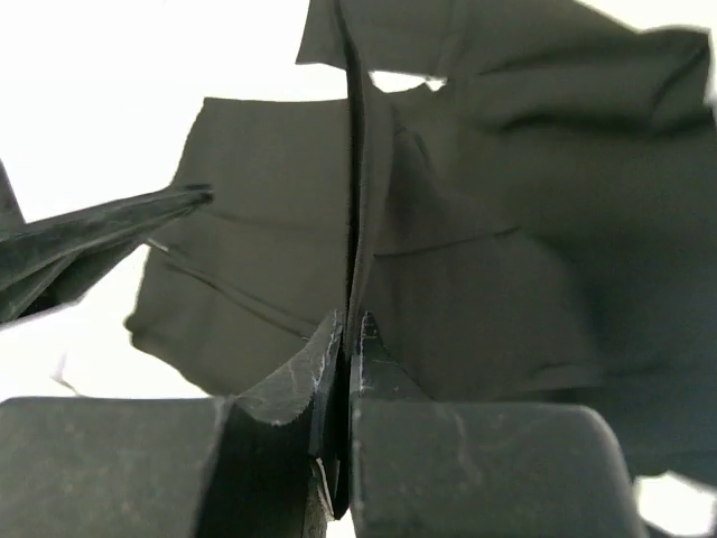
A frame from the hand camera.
<question>How far back from the lens is the surface at column 179, row 311?
a) 189.0 inches
b) 23.8 inches
c) 94.7 inches
d) 47.5 inches</question>
<answer>b) 23.8 inches</answer>
<question>Checking: how far is the surface at column 15, row 138 from my camera right now?
a) 83.6 inches
b) 152.2 inches
c) 45.9 inches
d) 25.2 inches</question>
<answer>d) 25.2 inches</answer>
<question>What is the Euclidean distance between the surface at column 678, row 279 and the surface at column 281, row 183?
a) 16.1 inches
b) 7.6 inches</question>
<answer>a) 16.1 inches</answer>
<question>depth check: the surface at column 678, row 279 vs the surface at column 281, row 183, which is farther
a) the surface at column 281, row 183
b) the surface at column 678, row 279</question>
<answer>a) the surface at column 281, row 183</answer>
